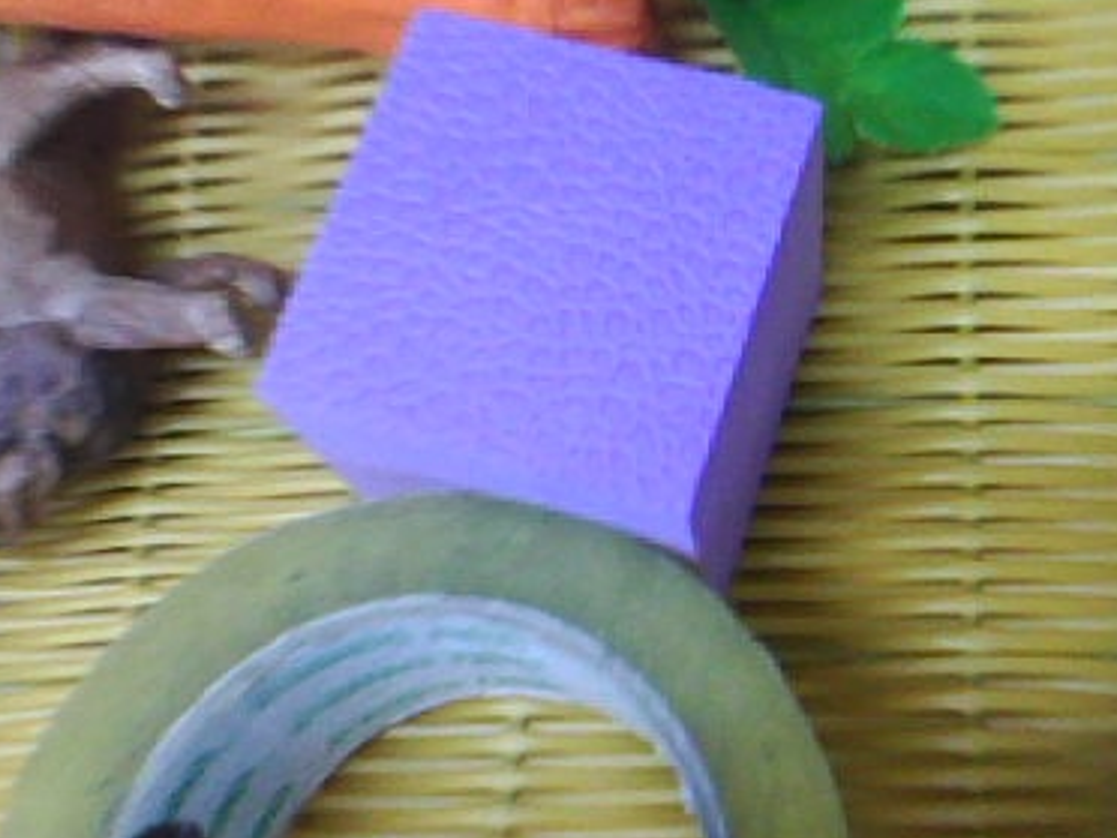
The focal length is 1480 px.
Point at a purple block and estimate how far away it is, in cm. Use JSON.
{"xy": [556, 295], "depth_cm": 19.1}
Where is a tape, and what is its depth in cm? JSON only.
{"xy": [364, 617], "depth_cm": 20.0}
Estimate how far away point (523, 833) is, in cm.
23.7
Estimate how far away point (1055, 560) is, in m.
0.23
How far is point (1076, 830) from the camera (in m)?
0.22
